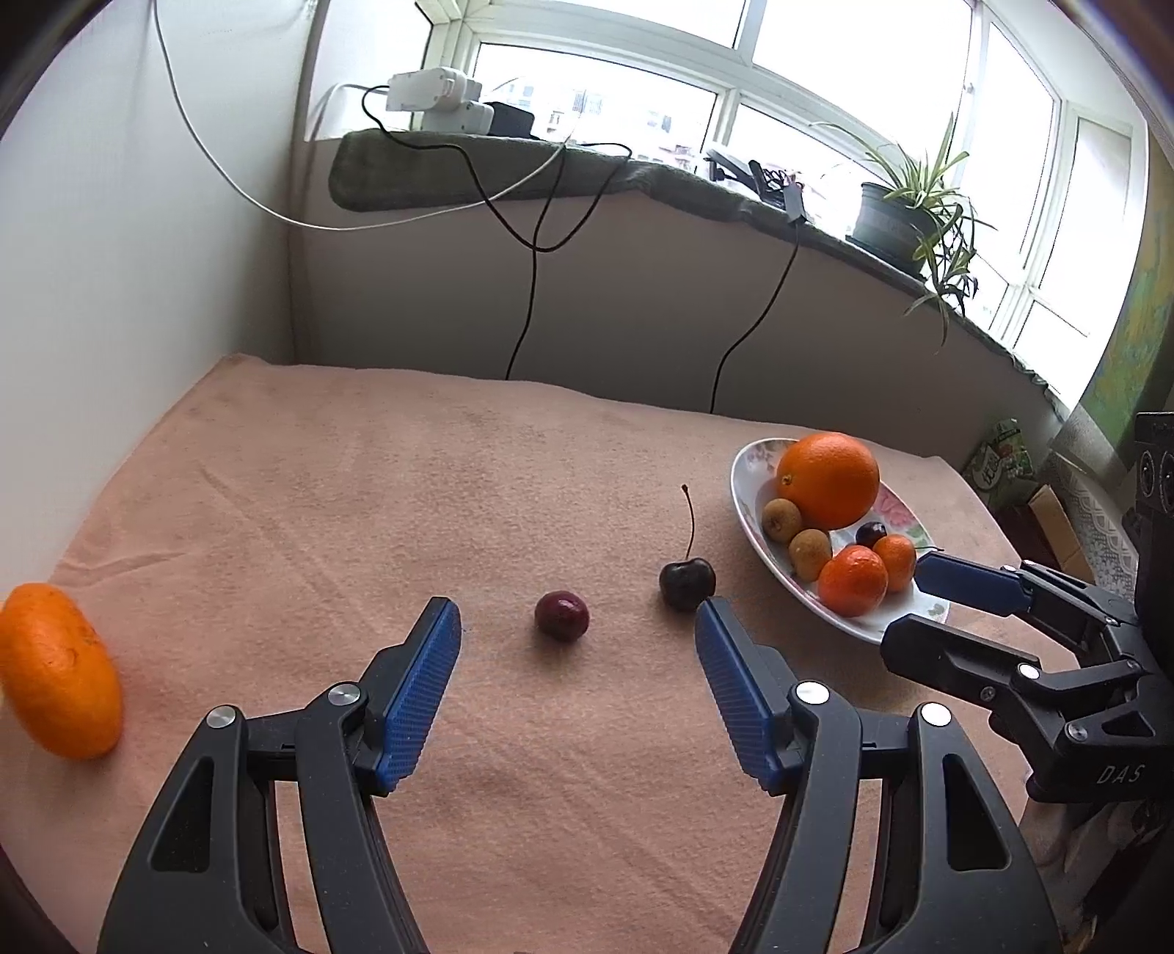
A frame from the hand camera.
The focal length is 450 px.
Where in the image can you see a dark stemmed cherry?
(688, 584)
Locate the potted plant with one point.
(911, 213)
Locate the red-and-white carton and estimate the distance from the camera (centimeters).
I'd need a view that shows the red-and-white carton, and this one doesn't.
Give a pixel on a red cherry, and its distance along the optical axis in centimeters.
(563, 616), 18.4 centimetres
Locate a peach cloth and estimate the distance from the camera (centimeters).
(366, 500), 22.5 centimetres
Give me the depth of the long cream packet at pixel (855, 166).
The camera can't see the long cream packet from here.
